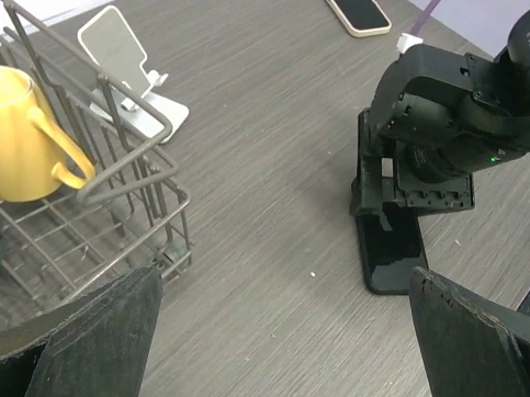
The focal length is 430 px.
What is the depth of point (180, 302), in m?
0.432
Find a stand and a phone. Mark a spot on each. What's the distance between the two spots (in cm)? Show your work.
Stand: at (128, 58), depth ≈ 48.1 cm
Phone: at (391, 258), depth ≈ 47.7 cm
Difference in the image plane ≈ 36.9 cm
Depth difference = 48.1 - 47.7 = 0.4 cm
Distance = √(difference in the image plane² + depth difference²) = √(36.9² + 0.4²) = 36.9 cm
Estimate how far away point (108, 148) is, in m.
0.507
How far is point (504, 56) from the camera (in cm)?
32.1
